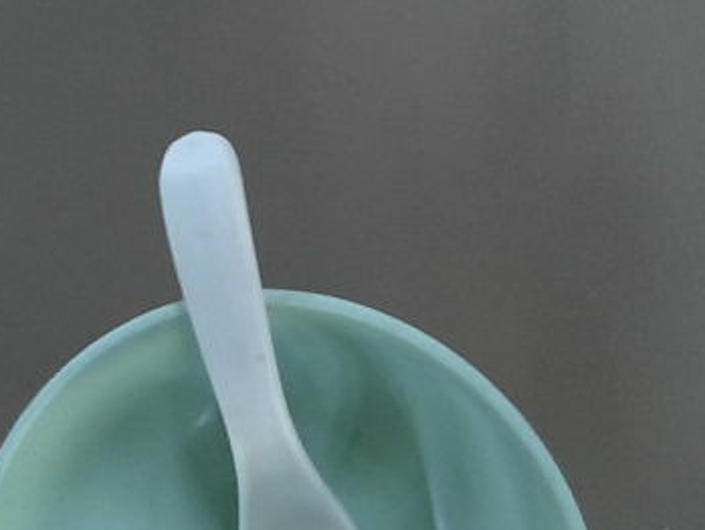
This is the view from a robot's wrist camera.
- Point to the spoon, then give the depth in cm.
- (231,332), 21.5 cm
